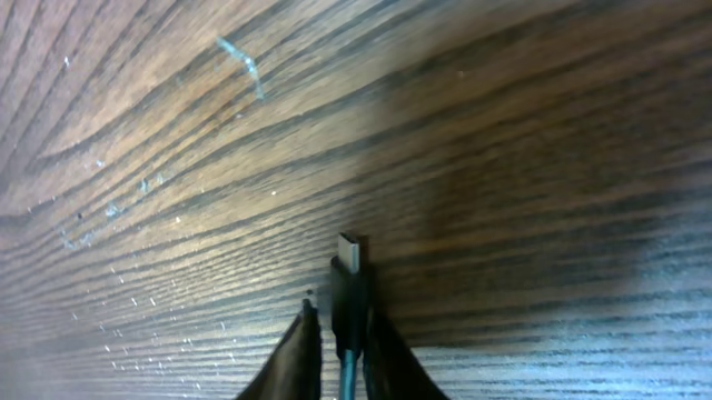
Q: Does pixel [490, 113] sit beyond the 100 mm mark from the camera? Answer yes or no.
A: No.
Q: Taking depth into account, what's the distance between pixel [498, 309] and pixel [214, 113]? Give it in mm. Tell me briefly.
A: Around 83 mm, point to point.
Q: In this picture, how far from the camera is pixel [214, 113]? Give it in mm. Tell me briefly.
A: Estimated at 92 mm.
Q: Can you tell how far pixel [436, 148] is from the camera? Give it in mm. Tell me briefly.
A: Approximately 72 mm.
